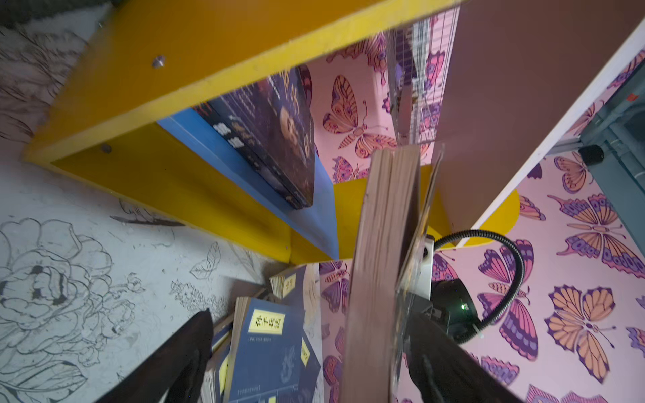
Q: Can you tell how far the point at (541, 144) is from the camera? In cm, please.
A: It's roughly 18.4 centimeters from the lens.
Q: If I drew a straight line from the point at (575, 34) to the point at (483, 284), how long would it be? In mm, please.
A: Around 773 millimeters, point to point.
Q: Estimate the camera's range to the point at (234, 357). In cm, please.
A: About 31.8 centimeters from the camera.
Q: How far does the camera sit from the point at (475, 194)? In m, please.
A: The point at (475, 194) sits about 0.325 meters away.
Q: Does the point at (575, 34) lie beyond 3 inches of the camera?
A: Yes.
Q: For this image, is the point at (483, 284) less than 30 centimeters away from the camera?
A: No.
